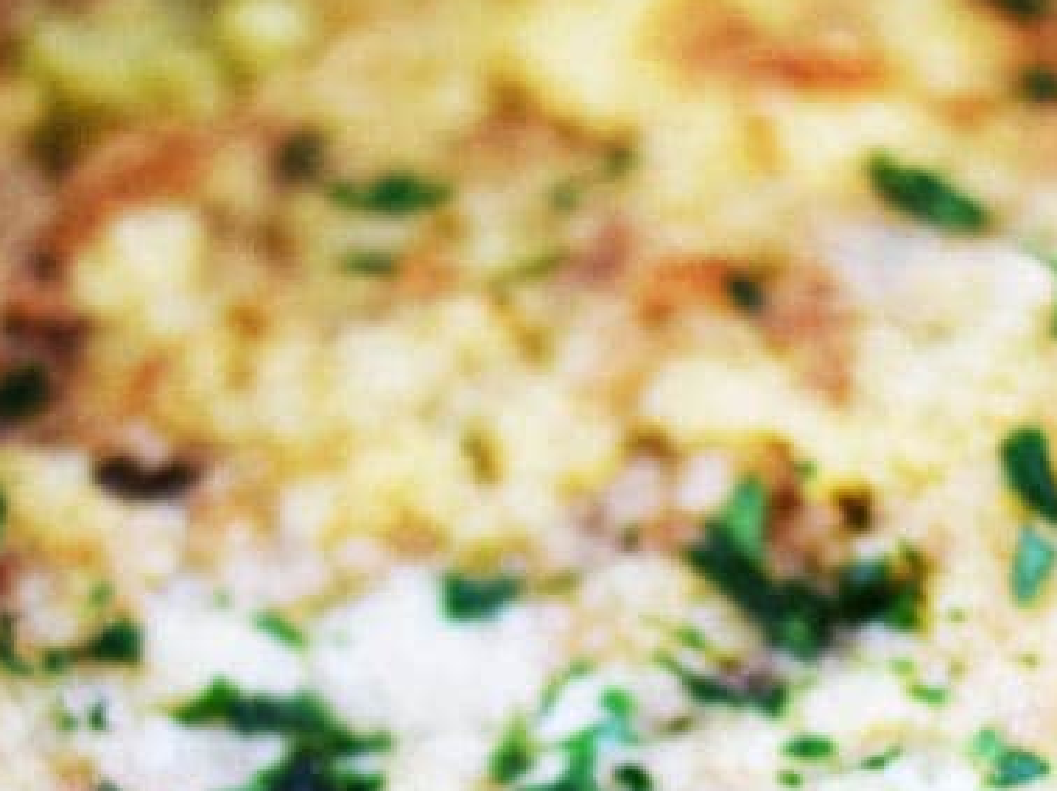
Q: Determine the length of the chopped parsley at (798,588). [metres]
A: 0.016 m
Q: Depth estimate for the chopped parsley at (798,588), please. [metres]
A: 0.356 m
